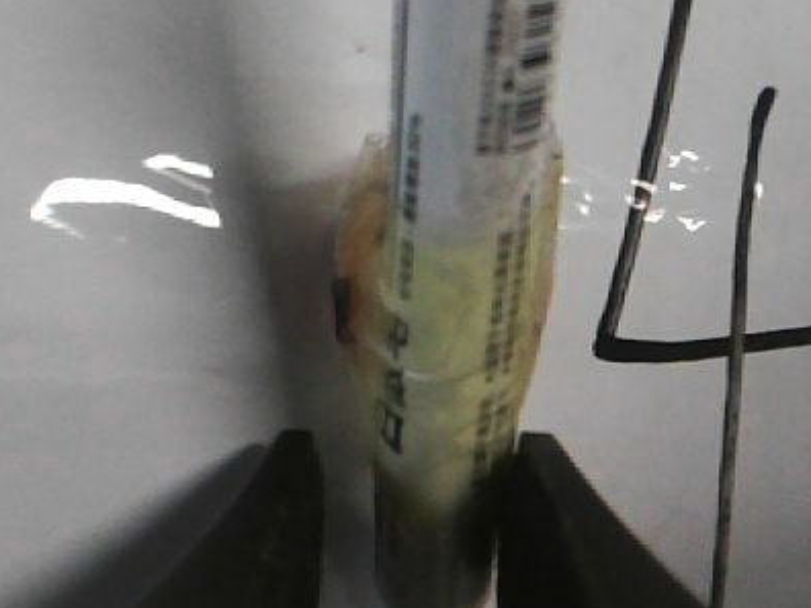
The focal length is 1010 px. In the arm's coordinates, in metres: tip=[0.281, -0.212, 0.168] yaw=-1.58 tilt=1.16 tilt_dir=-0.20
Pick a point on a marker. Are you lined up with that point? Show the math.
Marker: pixel (472, 179)
Going straight down, the gripper lands at: (417, 506)
Offset right in the image ≈ -0.016 m (as if seen from straight overhead; perspective puts the point's pixel right of the landing spot)
Offset up in the image ≈ 0.006 m
Image right, in the arm's axes = (cos(yaw), sin(yaw)) = (cos(-1.58), sin(-1.58)) = (-0.009, -1.000)
Image up, in the arm's axes = (-sin(yaw), cos(yaw)) = (1.000, -0.009)
Move = offset right * image right + offset up * image up = -0.016 * (-0.009, -1.000) + 0.006 * (1.000, -0.009) = (0.006, 0.016) m
New position = tip + move = (0.281, -0.212) + (0.006, 0.016) = (0.287, -0.196) m
Length of the move = sqrt(0.006^2 + 0.016^2) = 0.017 m
Lined up (within 0.02 m)? 0.017 < 0.02, so yes
